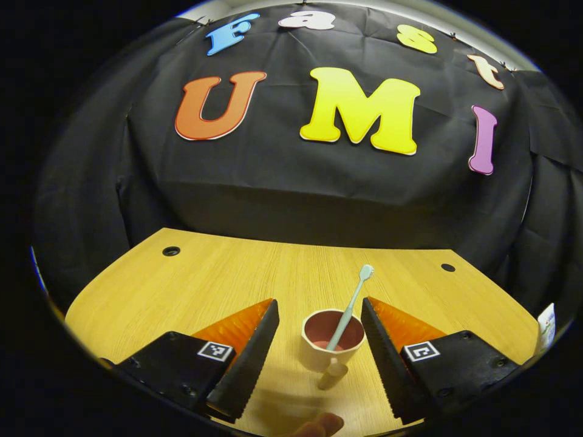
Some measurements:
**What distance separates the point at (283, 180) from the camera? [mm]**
around 496mm

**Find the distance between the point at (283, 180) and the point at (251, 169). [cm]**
around 9.5cm

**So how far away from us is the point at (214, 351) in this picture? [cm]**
around 6.7cm

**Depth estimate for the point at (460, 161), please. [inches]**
around 16.3in

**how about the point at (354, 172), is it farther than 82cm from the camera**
nope

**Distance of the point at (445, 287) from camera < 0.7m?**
yep

